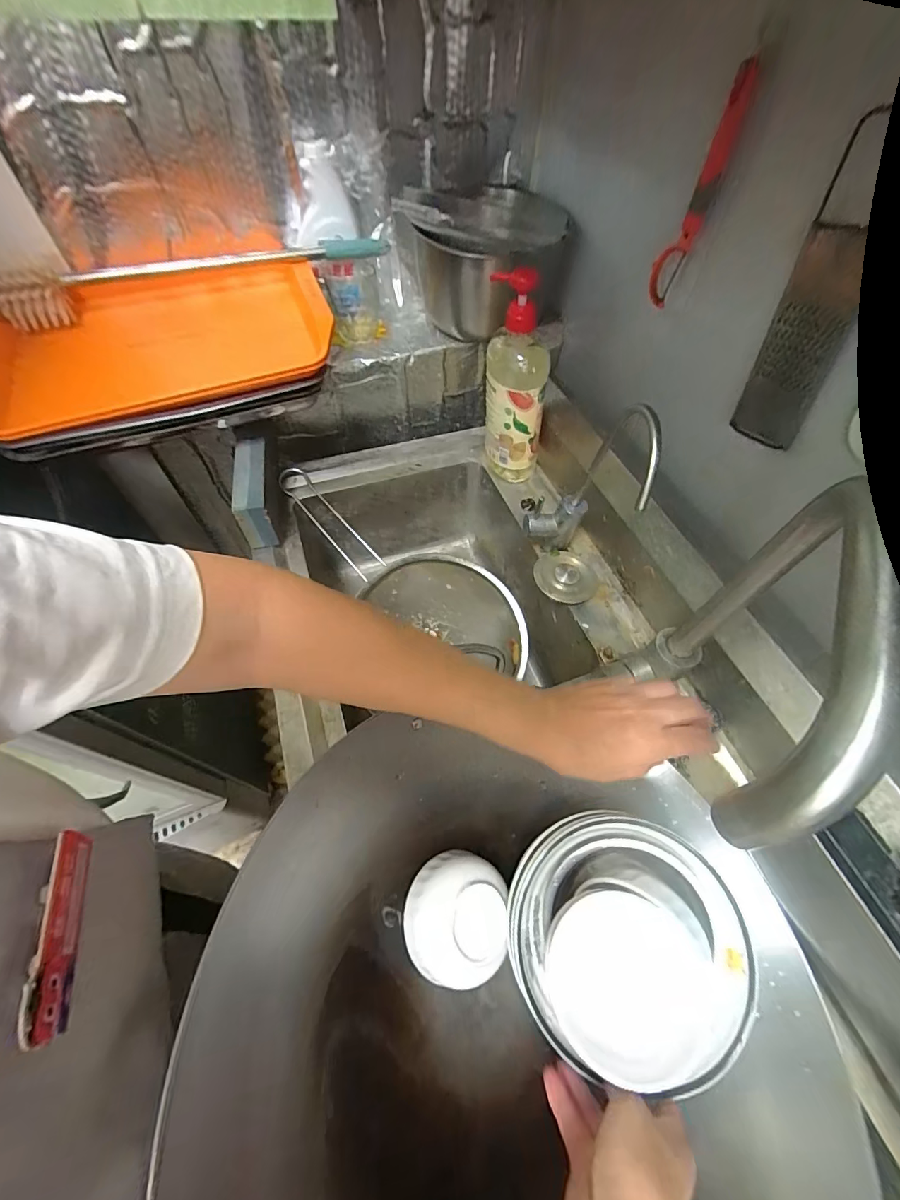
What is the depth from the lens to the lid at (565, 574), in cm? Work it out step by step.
Edge pixels: (533, 578), (597, 578)
Physical size parallel to the image plane ≈ 8.9 cm
Apparent size = 597 − 533 = 64 px
Focal length ≈ 430 px
Depth = focal length × physical size / apparent size = 430 × 8.9 / 64 = 59.8 cm
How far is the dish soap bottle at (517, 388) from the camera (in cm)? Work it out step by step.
Edge pixels: (517, 267), (517, 483)
Physical size parallel to the image plane ≈ 30.9 cm
Apparent size = 483 − 267 = 216 px
Depth = focal length × physical size / apparent size = 430 × 30.9 / 216 = 61.5 cm
